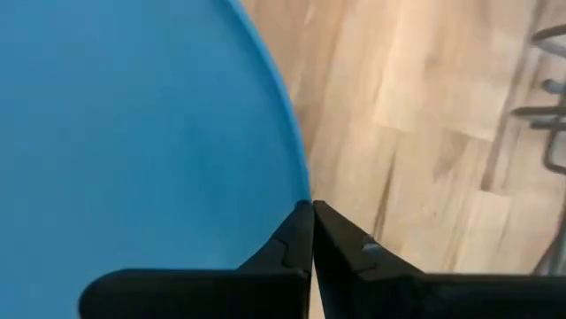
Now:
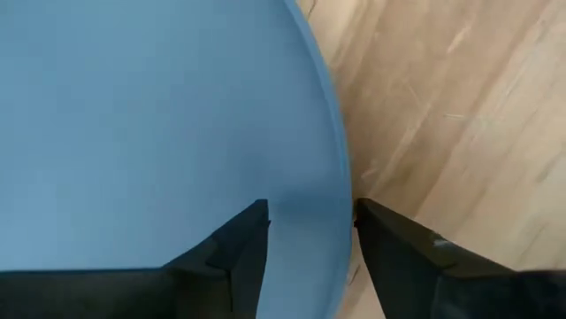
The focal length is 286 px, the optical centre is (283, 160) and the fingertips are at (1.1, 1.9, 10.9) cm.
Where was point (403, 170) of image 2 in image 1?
[300, 112]
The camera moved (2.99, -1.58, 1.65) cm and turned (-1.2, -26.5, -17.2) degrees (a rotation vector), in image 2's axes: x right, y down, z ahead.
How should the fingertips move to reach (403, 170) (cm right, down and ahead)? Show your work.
In image 1: (300, 112)
Lens distortion: small
Corrected for the turn = (300, 112) rotated by (1.2, 26.5, 17.2) degrees = (464, 128)
Shift in x = 464 - 403 = 61 px
Pixels from centre = 464 - 283 = 181 px
Depth = (focal length * move right - pixels from centre * move ahead) / shift = (286 * 2.99 - 181 * 1.65) / 61 = (855.14 - 298.65) / 61 = 556.49 / 61 = 9.1 cm
Right of the camera = (x - centre x) * depth / focal length = (403 - 283) * 9.1 / 286 = 3.8 cm
Down from the camera = (y - centre y) * depth / focal length = (170 - 160) * 9.1 / 286 = 0.3 cm
From the fingertips = (right, down, depth) - fingertips = (3.8, 0.3, 9.1) - (1.1, 1.9, 10.9) = (2.7, -1.6, -1.8) cm
Between the fingers? no
